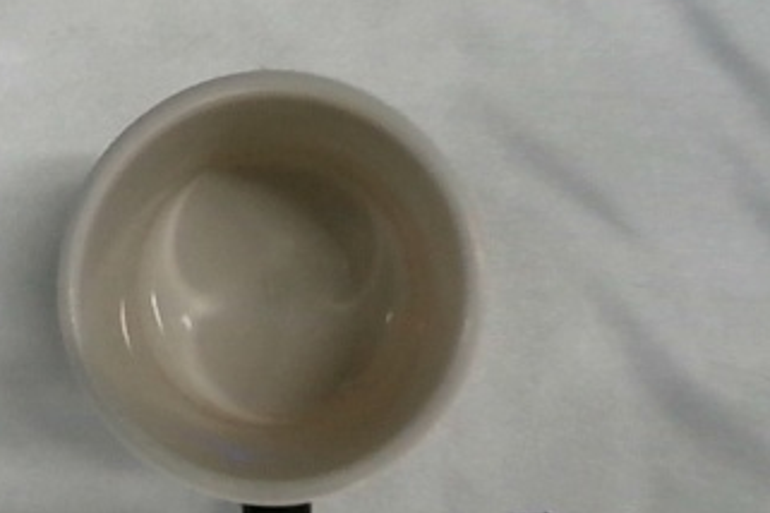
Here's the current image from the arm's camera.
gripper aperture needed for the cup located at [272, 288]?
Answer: 0.103 m
